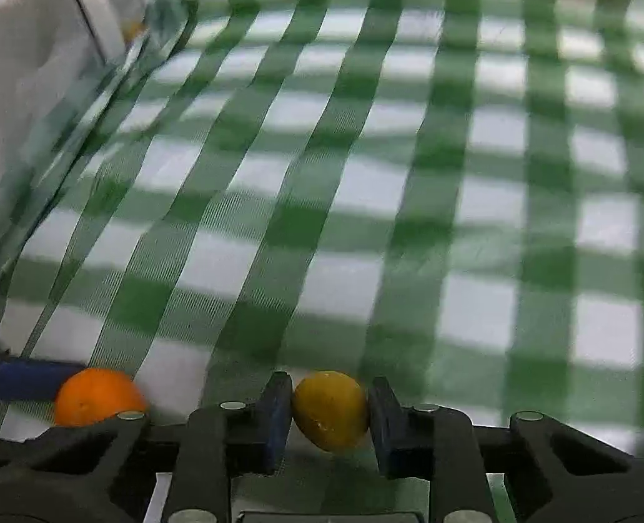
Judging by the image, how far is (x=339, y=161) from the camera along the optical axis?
0.816ft

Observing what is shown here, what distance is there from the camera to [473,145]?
243 millimetres

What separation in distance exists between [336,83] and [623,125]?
18.8 centimetres

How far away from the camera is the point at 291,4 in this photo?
358 millimetres

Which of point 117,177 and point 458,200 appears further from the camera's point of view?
point 117,177

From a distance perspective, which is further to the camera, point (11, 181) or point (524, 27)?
point (524, 27)

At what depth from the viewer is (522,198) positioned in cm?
21.9

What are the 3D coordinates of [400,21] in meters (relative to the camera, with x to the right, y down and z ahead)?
(0.061, -0.189, 0.329)

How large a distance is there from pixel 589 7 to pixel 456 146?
0.20m

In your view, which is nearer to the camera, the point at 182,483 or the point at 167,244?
the point at 182,483

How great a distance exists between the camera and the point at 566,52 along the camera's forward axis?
279 mm

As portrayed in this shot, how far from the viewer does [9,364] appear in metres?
0.14

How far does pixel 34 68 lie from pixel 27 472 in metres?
0.32

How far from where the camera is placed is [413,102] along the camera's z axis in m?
0.27

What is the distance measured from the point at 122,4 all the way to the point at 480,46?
28.5cm

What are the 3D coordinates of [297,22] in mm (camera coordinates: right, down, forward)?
(-21, -199, 353)

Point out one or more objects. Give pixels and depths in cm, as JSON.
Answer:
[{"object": "small yellow-green fruit", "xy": [330, 411], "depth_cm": 13.3}]

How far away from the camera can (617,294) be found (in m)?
0.18
